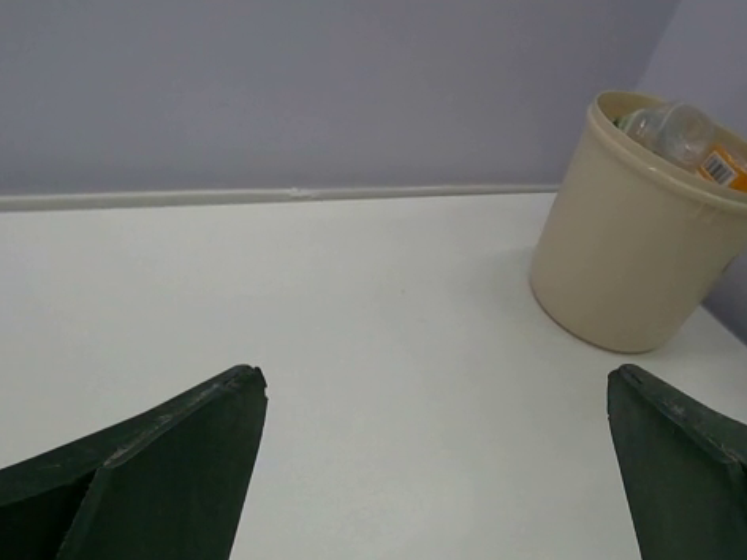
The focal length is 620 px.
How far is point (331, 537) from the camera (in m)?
0.463
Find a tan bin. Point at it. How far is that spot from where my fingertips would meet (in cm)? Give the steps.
Where the fingertips would meet: pixel (435, 370), depth ≈ 14.9 cm
Tan bin: pixel (640, 238), depth ≈ 65.0 cm
Ahead = object depth − fingertip depth = 65.0 − 14.9 = 50.1 cm
Right of the fingertips ≈ 19.5 cm
Down from the fingertips ≈ -8.5 cm
Distance = √(ahead² + right² + down²) = √(50.1² + 19.5² + (-8.5)²) = 54.4 cm
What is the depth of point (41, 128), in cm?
65.1
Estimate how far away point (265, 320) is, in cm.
61.6
